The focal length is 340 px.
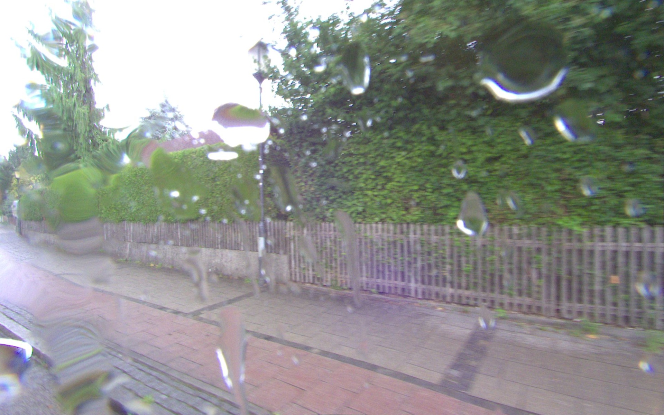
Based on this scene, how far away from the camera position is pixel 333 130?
17.3 ft

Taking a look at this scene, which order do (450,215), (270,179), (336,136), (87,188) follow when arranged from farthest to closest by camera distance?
1. (87,188)
2. (270,179)
3. (336,136)
4. (450,215)

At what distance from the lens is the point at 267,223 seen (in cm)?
623

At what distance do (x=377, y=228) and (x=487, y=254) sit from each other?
1501 millimetres

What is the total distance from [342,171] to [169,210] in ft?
16.3

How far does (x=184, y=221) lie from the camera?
7.84 m

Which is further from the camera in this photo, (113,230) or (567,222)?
(113,230)

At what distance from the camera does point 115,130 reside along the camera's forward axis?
58.7ft

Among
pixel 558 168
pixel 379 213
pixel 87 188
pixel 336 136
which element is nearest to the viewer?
pixel 558 168

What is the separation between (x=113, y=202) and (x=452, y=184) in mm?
9714

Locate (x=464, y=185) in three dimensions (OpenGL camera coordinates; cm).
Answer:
(167, 35, -429)

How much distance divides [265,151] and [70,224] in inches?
434

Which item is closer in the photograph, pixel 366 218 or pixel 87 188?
pixel 366 218

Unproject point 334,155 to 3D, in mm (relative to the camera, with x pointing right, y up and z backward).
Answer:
(31, 879, -5309)

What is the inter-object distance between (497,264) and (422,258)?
0.90m

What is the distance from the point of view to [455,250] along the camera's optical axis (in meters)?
4.40

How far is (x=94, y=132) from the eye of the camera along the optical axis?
1705 centimetres

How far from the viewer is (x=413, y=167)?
471cm

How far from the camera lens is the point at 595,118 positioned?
12.1 ft

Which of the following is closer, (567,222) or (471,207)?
(567,222)

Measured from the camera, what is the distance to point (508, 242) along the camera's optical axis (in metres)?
4.00

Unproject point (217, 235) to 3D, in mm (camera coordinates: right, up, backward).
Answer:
(-2414, -436, -7139)

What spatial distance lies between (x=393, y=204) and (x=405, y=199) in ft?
0.90
